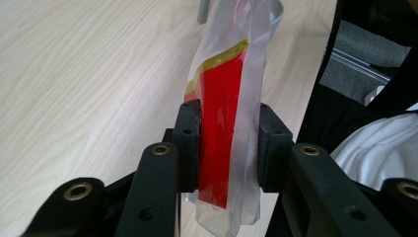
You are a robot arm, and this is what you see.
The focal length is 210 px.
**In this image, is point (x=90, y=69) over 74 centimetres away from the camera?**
No.

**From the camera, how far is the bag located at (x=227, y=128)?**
8.7 centimetres.

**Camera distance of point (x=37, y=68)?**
I'd say 28.9 centimetres.

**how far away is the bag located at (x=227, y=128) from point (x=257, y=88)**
I get 2.1 centimetres.

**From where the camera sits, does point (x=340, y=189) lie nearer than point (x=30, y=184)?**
Yes.

